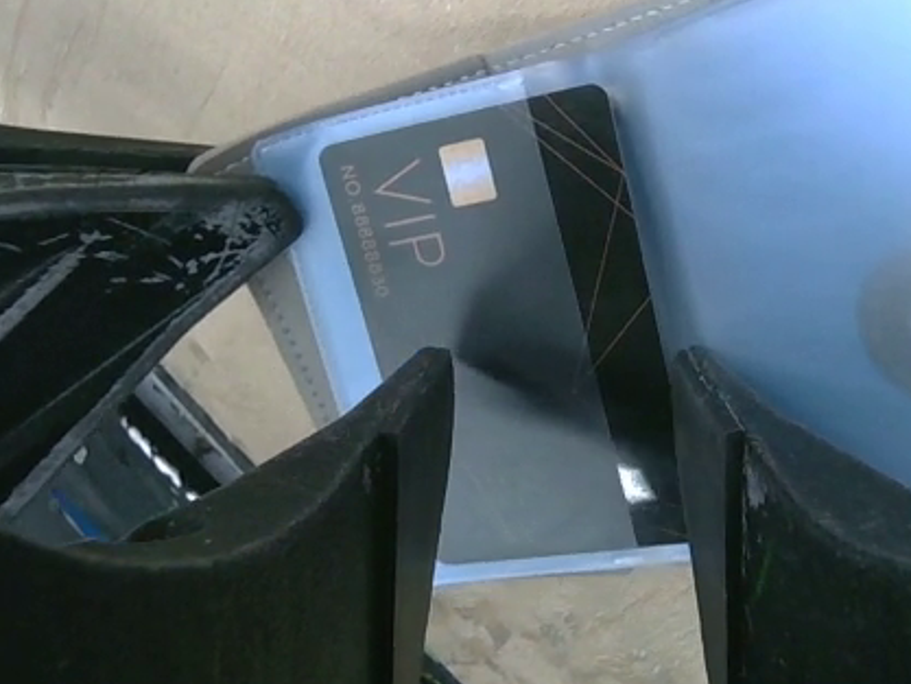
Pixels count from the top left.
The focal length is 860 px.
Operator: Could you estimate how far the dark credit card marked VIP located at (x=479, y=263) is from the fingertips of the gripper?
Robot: Roughly 2.3 centimetres.
